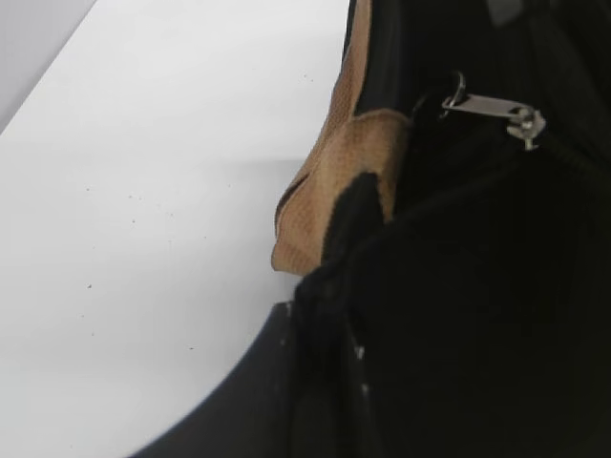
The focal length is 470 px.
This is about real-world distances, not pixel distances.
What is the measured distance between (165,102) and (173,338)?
9.82 inches

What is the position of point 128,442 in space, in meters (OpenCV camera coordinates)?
(-0.091, 0.118, 0.244)

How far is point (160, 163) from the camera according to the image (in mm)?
388

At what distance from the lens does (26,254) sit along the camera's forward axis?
0.347m

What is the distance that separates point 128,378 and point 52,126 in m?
0.293

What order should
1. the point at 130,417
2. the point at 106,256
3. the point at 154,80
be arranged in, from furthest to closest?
the point at 154,80, the point at 106,256, the point at 130,417

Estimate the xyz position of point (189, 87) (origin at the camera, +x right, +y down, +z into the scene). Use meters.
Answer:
(-0.112, -0.122, 0.454)

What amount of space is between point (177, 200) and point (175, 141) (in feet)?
0.237

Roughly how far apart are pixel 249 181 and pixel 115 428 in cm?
18.2

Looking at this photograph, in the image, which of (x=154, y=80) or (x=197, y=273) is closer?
(x=197, y=273)

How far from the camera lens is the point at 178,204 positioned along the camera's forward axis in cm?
35.3

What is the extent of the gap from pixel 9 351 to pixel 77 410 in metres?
0.072

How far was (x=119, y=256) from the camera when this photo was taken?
0.329m

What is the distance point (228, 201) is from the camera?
34.4cm

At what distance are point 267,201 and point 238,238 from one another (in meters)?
0.036

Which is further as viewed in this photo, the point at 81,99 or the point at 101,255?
the point at 81,99

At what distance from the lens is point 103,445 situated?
0.245 meters

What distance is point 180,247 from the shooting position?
1.065ft

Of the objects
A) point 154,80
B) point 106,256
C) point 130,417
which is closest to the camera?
point 130,417

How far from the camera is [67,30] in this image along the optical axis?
0.584 metres

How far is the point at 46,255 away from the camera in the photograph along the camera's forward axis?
1.125 feet

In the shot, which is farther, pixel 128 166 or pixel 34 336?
pixel 128 166

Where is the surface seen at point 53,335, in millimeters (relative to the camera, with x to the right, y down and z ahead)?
(-157, 76, 296)
